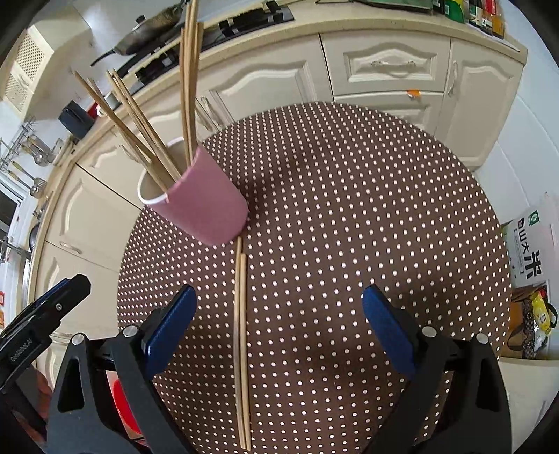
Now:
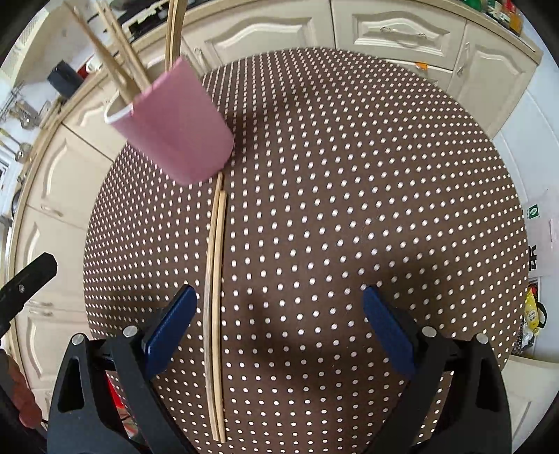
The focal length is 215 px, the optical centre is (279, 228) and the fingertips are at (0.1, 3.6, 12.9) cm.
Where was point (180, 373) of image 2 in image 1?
[213, 395]
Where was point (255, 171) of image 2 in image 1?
[268, 235]
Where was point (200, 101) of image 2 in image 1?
[219, 182]
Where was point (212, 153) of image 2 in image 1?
[231, 222]
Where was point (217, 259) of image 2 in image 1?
[242, 307]
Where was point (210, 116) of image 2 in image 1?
[226, 194]
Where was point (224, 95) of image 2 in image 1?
[235, 159]
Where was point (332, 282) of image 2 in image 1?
[341, 306]
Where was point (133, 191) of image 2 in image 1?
[162, 246]
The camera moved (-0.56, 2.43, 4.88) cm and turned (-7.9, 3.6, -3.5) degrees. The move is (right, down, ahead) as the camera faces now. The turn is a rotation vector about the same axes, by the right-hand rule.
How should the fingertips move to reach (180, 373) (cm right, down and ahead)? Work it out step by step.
Same point in image 1: (213, 395)
Lens distortion: too large to triangulate
Estimated depth: about 14.3 cm
Right of the camera: about -8.8 cm
Down from the camera: about 12.9 cm
From the fingertips = (right, down, depth) - fingertips = (-8.8, 12.9, 14.3) - (0.1, 3.6, 12.9) = (-8.9, 9.3, 1.4) cm
Between the fingers? no
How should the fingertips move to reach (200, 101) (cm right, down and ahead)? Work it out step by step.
Same point in image 1: (219, 182)
Lens distortion: too large to triangulate
Estimated depth: about 13.7 cm
Right of the camera: about -6.0 cm
Down from the camera: about -9.8 cm
From the fingertips = (right, down, depth) - fingertips = (-6.0, -9.8, 13.7) - (0.1, 3.6, 12.9) = (-6.1, -13.4, 0.8) cm
Between the fingers? no
